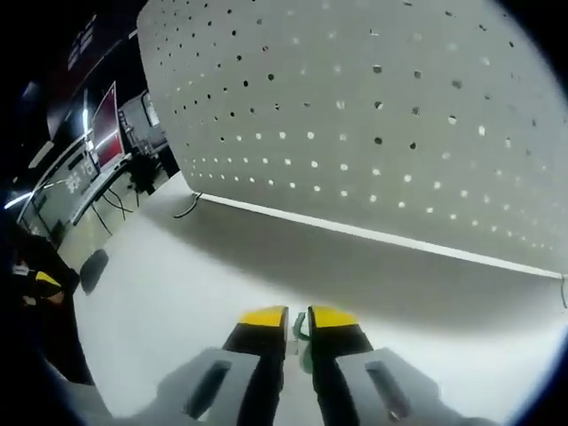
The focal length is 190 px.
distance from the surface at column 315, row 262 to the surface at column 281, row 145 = 110 mm
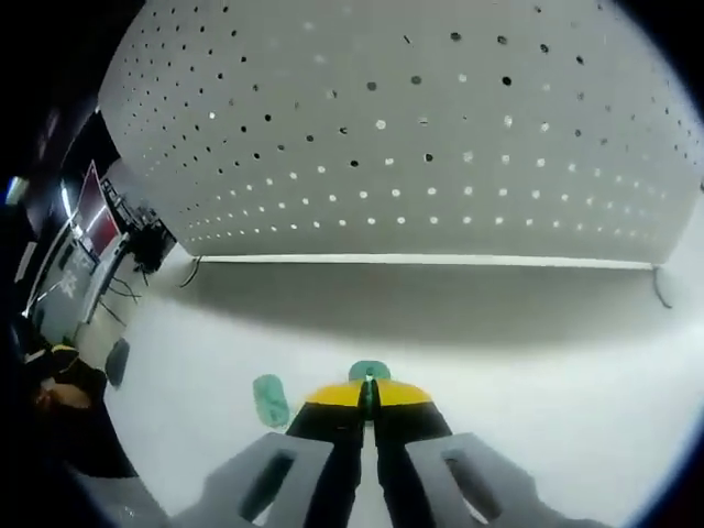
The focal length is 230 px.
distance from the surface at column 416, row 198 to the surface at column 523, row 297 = 120 mm
